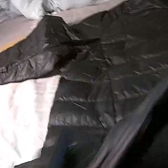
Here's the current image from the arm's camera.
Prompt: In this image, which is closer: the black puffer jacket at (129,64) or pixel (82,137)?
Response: Pixel (82,137).

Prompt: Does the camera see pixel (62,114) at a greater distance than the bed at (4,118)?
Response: No.

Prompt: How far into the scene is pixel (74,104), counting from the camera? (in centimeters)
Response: About 26.1 cm.

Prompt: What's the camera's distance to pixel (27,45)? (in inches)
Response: About 16.8 in.

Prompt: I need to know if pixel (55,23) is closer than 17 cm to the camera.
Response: No.

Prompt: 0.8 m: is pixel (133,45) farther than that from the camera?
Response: No.

